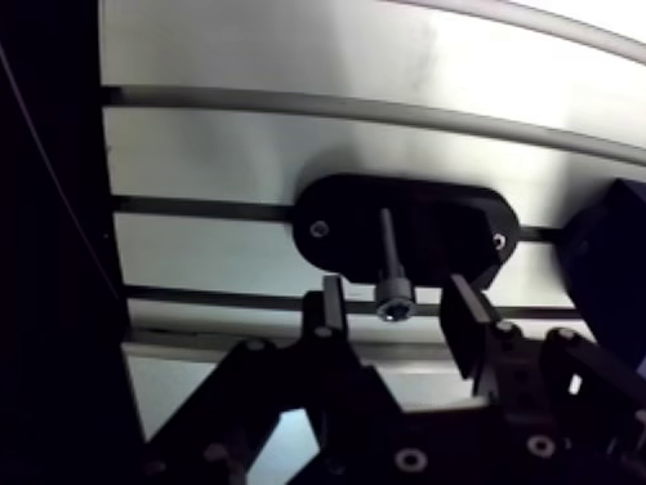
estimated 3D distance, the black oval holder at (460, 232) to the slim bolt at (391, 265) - 45 mm
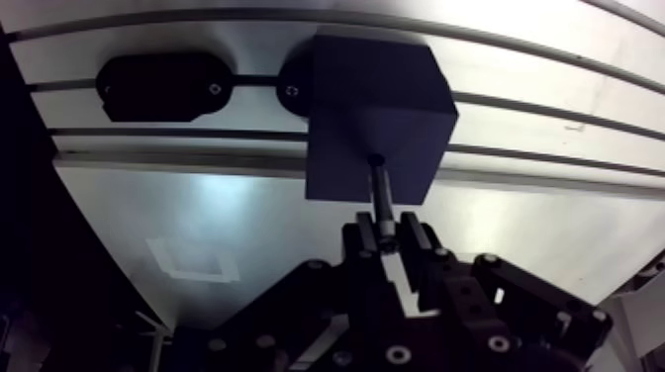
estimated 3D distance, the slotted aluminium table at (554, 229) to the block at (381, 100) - 305 mm
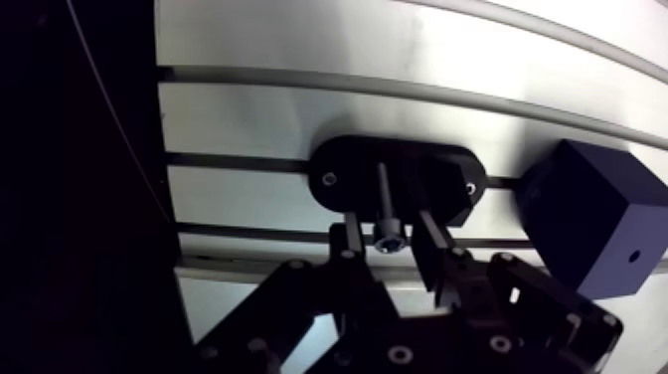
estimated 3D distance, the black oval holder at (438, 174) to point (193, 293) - 178 mm
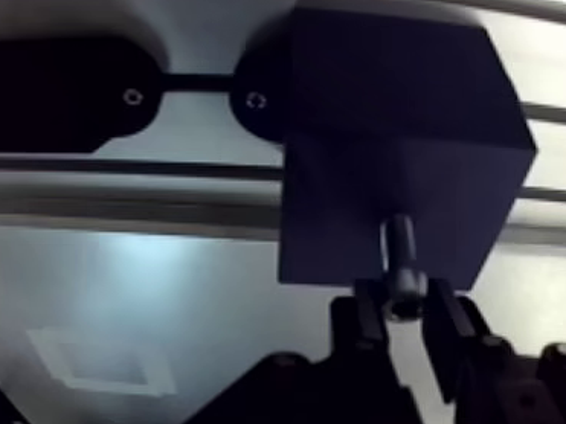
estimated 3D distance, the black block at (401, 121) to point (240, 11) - 82 mm
